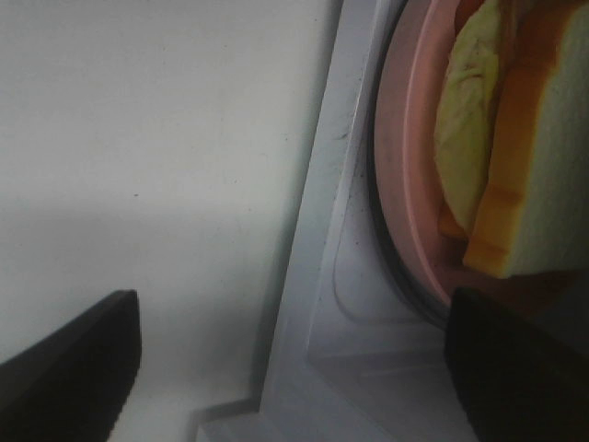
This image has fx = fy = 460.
Would you say the pink plate at 408,230 is left or right of the gripper? Tell me briefly. -> In this image, the pink plate at 408,230 sits on the gripper's right.
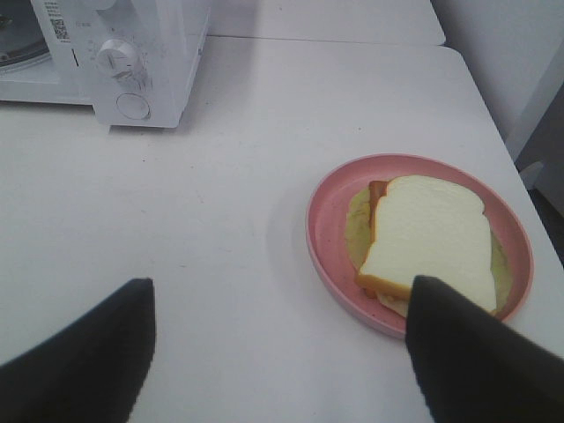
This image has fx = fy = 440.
Would you say the pink plate at 328,207 is left or right of the gripper? Tell me briefly. -> In this image, the pink plate at 328,207 sits on the gripper's right.
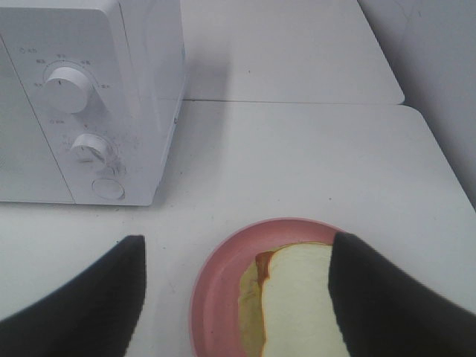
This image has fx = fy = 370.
Would you say the round button at 68,89 is left or right of the gripper? Tell me briefly. -> In this image, the round button at 68,89 sits on the gripper's left.
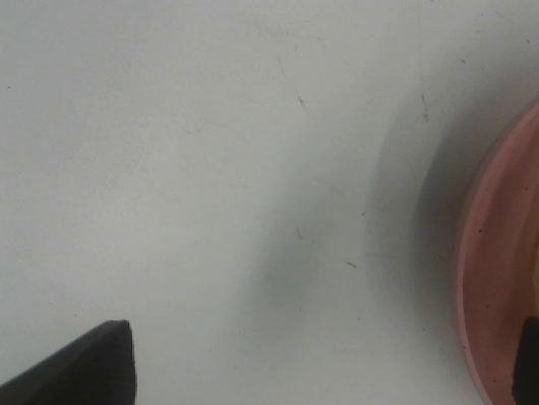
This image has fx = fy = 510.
Would you say the pink plate at 521,180 is left or right of the gripper? Tell me briefly. -> In this image, the pink plate at 521,180 sits on the gripper's right.
